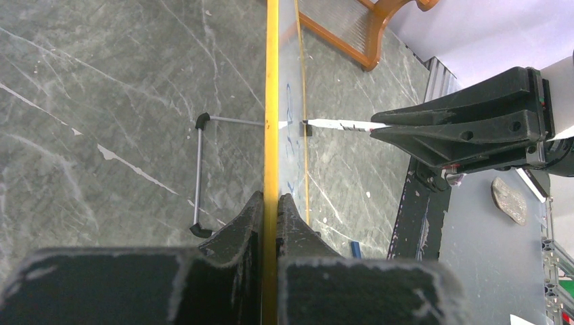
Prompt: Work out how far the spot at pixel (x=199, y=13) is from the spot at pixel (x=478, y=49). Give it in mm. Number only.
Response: 661

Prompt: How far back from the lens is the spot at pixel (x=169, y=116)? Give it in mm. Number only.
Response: 362

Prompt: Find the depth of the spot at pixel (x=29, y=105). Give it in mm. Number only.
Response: 293

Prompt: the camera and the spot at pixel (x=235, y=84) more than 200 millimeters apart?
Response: Yep

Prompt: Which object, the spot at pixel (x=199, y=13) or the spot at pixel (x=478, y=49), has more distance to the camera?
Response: spot at pixel (x=478, y=49)

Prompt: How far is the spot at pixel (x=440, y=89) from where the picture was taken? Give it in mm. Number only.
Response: 725

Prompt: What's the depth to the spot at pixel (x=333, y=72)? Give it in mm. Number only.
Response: 542

